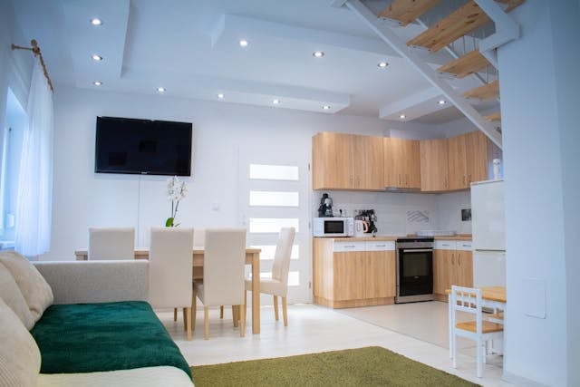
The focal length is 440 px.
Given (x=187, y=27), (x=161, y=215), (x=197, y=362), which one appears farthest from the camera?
(x=161, y=215)

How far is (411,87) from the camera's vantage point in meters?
5.49

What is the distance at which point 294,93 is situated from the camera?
562 centimetres

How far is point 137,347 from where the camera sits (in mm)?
1929

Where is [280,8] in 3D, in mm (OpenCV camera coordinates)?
(-80, -1546, 3682)

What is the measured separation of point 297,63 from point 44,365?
149 inches

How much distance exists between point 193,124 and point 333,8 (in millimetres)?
2810

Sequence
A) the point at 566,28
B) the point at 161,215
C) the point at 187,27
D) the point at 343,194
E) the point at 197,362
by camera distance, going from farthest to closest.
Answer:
the point at 343,194 → the point at 161,215 → the point at 187,27 → the point at 197,362 → the point at 566,28

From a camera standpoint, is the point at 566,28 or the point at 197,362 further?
the point at 197,362

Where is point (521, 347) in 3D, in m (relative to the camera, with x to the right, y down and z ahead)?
(1.52, 1.01, 2.88)

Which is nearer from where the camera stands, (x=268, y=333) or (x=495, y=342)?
(x=495, y=342)

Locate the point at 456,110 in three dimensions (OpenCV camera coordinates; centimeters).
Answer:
(243, -122, 643)

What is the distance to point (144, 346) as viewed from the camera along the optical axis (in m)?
1.94

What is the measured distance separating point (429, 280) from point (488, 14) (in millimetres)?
4295

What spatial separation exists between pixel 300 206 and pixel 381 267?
1.41 metres

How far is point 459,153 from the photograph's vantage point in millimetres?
6406

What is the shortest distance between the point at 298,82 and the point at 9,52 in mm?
2996

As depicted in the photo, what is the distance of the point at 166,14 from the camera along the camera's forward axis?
377 centimetres

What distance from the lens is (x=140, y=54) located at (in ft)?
15.3

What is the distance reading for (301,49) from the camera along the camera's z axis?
13.9ft

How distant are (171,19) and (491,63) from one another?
2.65 meters

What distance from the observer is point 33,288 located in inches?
102
